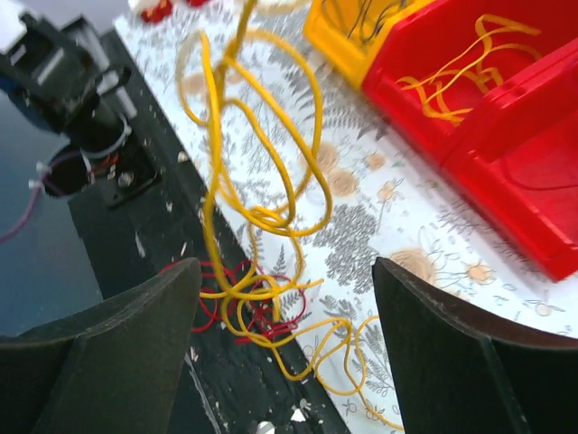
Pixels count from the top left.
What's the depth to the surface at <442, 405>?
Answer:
8.3 cm
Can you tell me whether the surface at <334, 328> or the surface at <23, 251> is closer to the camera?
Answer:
the surface at <334, 328>
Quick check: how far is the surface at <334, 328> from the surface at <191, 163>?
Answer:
25.5 cm
